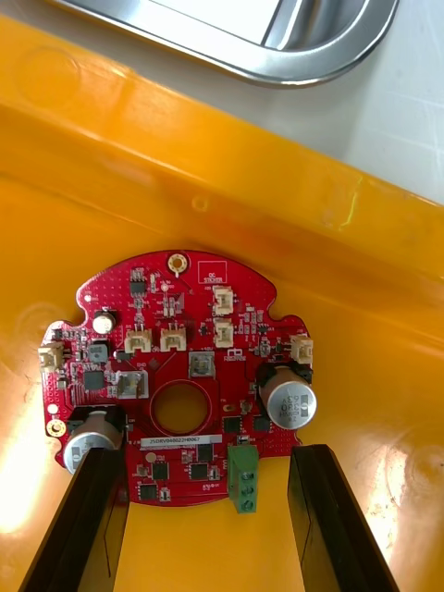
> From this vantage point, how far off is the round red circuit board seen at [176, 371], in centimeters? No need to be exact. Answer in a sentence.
Along the camera's viewing axis, the round red circuit board seen at [176, 371] is 12 cm out.
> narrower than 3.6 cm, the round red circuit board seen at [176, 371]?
No
